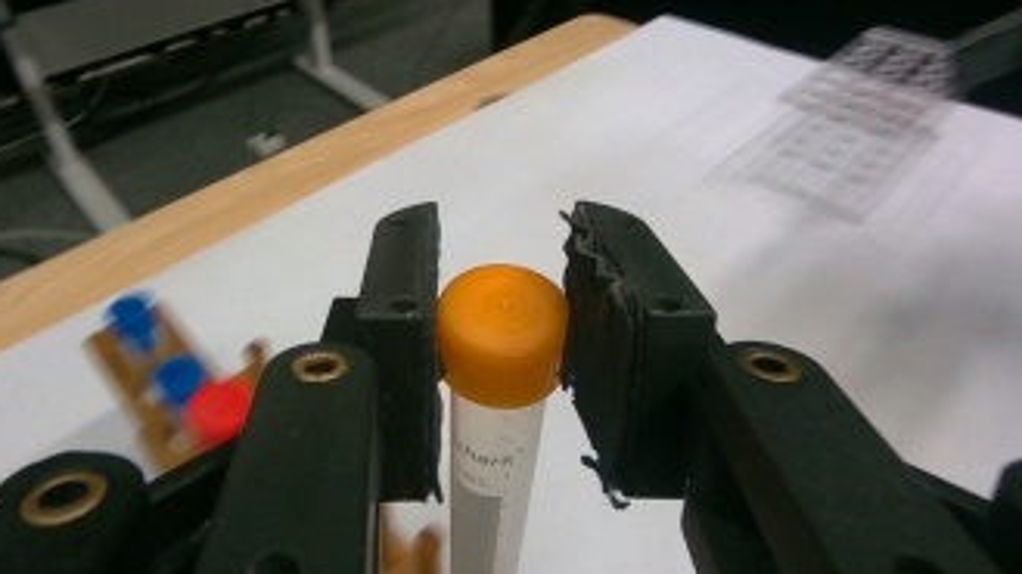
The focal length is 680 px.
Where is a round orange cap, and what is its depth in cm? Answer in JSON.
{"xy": [501, 308], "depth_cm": 9.6}
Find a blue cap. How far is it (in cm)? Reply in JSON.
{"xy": [181, 373], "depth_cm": 22.7}
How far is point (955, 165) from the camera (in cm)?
51.2
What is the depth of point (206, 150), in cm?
173.7
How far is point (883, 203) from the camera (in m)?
0.481
